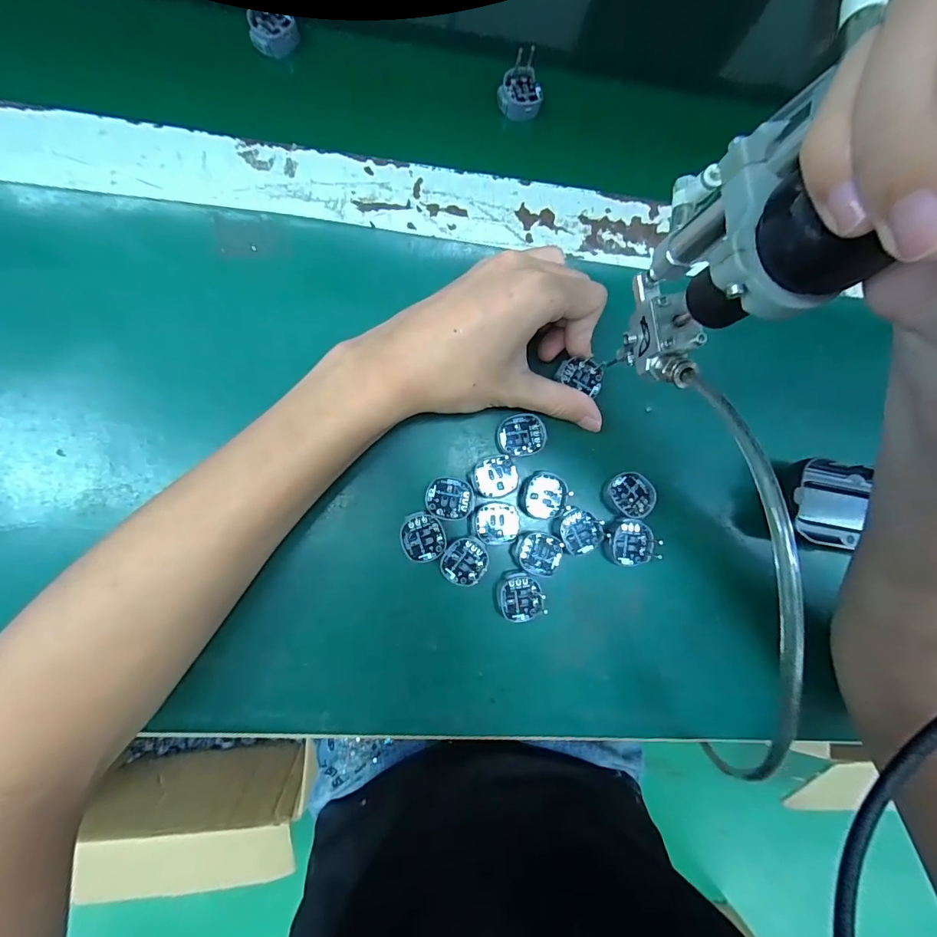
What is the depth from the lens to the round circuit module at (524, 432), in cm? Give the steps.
Edge pixels: (496, 435), (547, 435)
True size across the view: about 3.0 cm
Apparent size = 547 - 496 = 51 px
Focal length: about 440 px
Depth = focal length * true size / apparent size = 440 * 3.0 / 51 = 25.9 cm
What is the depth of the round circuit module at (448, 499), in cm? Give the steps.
Edge pixels: (424, 499), (473, 499)
True size across the view: about 2.9 cm
Apparent size = 473 - 424 = 49 px
Depth = focal length * true size / apparent size = 440 * 2.9 / 49 = 26.0 cm
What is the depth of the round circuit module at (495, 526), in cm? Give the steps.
Edge pixels: (471, 524), (520, 524)
True size across the view: about 2.9 cm
Apparent size = 520 - 471 = 49 px
Depth = focal length * true size / apparent size = 440 * 2.9 / 49 = 26.0 cm
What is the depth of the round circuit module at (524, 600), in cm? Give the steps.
Edge pixels: (495, 598), (546, 598)
True size across the view: about 3.0 cm
Apparent size = 546 - 495 = 51 px
Depth = focal length * true size / apparent size = 440 * 3.0 / 51 = 25.9 cm
